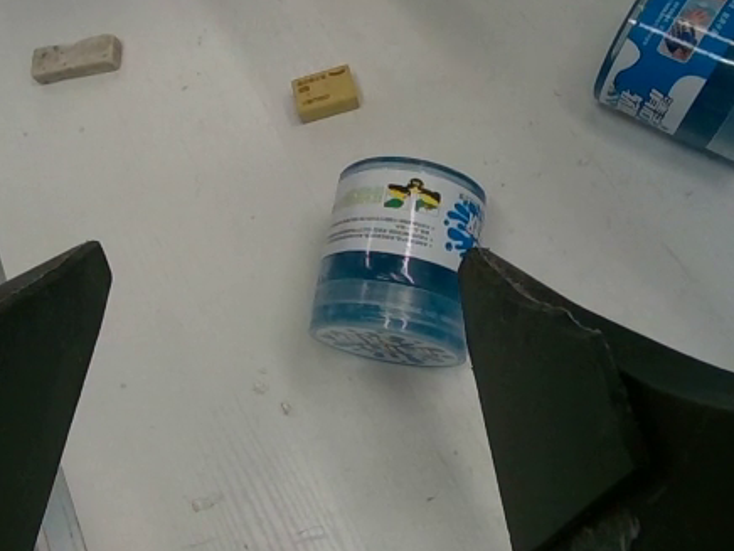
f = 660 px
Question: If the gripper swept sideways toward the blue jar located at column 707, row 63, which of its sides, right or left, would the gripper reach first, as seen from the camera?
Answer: Left

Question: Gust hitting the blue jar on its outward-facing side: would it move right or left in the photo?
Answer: Left

